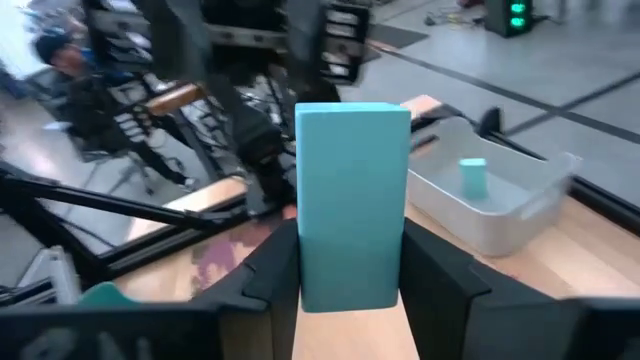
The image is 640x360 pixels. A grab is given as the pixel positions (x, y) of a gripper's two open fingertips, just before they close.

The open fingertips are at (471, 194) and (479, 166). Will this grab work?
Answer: Yes

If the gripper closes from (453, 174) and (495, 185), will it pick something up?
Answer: Yes

